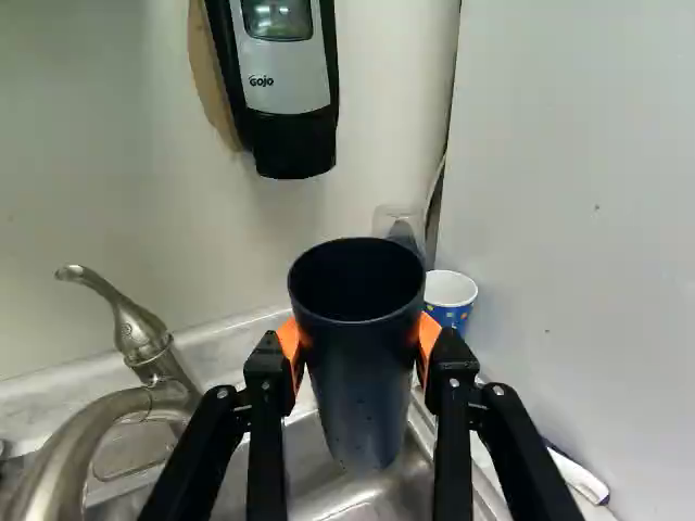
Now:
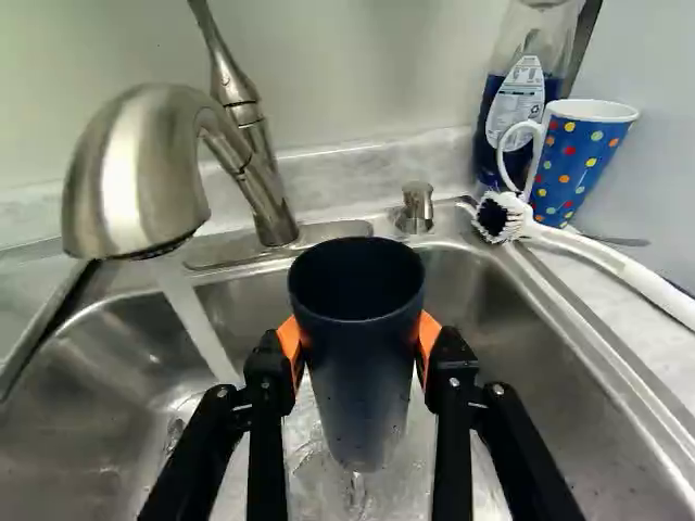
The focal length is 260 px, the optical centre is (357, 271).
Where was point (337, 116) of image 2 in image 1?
[250, 294]
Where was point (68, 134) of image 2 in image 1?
out of view
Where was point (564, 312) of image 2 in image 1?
hidden
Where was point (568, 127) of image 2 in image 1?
[429, 308]
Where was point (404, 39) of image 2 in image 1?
[299, 236]
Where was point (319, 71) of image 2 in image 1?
[228, 267]
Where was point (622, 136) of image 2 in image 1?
[469, 311]
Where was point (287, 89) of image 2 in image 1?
[199, 284]
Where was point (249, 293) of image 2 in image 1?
hidden
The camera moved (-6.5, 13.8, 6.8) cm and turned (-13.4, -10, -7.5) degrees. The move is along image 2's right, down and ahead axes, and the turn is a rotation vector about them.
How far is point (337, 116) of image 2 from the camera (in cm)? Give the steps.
Same point in image 1: (250, 294)
Lens distortion: small
Without the rotation = (250, 294) rotated by (13.4, 10, 7.5) degrees = (301, 223)
Disparity in y = 223 − 116 = 107 px
Pixels from centre = 223 − 271 = -48 px
Depth = (focal length × move down − pixels from centre × move ahead) / disparity = (260 × 13.8 − (-48) × 6.8) / 107 = (3588 − (-326.4)) / 107 = 3914.4 / 107 = 36.6 cm
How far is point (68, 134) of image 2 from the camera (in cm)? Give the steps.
Same point in image 1: out of view, so can't triangulate
Depth ≈ 31.5 cm
